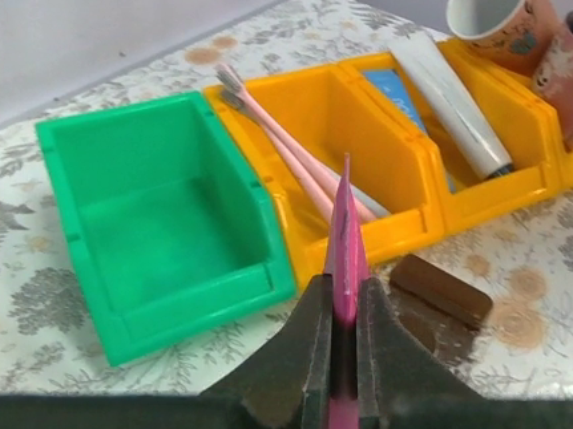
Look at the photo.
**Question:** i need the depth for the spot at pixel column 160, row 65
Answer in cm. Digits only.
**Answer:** 64.2

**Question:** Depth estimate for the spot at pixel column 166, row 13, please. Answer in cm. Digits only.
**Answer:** 67.8

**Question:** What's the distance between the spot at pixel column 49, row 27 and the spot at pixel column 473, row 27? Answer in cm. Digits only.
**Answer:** 40.3

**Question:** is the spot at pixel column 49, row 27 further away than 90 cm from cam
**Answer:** no

